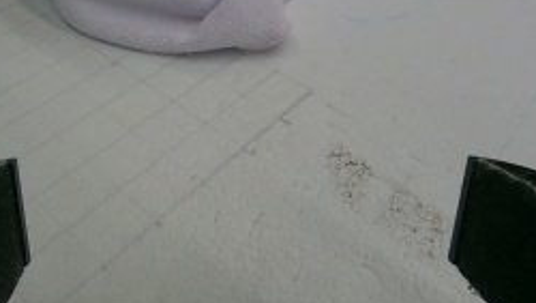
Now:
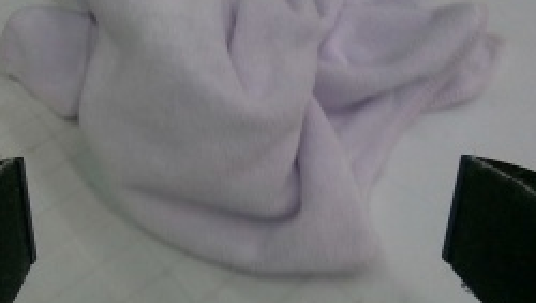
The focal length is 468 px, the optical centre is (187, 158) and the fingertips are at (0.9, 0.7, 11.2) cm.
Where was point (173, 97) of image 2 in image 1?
out of view
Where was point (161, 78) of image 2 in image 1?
out of view
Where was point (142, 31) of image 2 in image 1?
out of view
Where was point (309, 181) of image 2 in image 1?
out of view
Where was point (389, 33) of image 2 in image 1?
out of view
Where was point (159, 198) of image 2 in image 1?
[105, 5]
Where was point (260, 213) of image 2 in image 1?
[192, 8]
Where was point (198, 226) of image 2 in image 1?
[140, 26]
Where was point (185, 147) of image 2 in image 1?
out of view
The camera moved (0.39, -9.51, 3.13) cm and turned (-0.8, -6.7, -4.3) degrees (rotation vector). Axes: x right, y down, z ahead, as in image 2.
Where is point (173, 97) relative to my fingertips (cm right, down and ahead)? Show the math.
In image 1: out of view, so can't triangulate
Depth by eye ≈ 17.6 cm
Right of the camera = (x - centre x) × depth / focal length = (173 - 187) × 17.6 / 468 = -0.5 cm
Down from the camera = (y - centre y) × depth / focal length = (97 - 158) × 17.6 / 468 = -2.3 cm
From the fingertips = (right, down, depth) - fingertips = (-0.5, -2.3, 17.6) - (0.9, 0.7, 11.2) = (-1.4, -3.0, 6.4) cm
If I closed now, would that point be between the fingertips? no
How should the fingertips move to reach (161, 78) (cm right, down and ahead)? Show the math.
In image 1: out of view, so can't triangulate
Depth by eye ≈ 17.6 cm
Right of the camera = (x - centre x) × depth / focal length = (161 - 187) × 17.6 / 468 = -1.0 cm
Down from the camera = (y - centre y) × depth / focal length = (78 - 158) × 17.6 / 468 = -3.0 cm
From the fingertips = (right, down, depth) - fingertips = (-1.0, -3.0, 17.6) - (0.9, 0.7, 11.2) = (-1.9, -3.7, 6.4) cm
If I closed now, would that point be between the fingertips? no
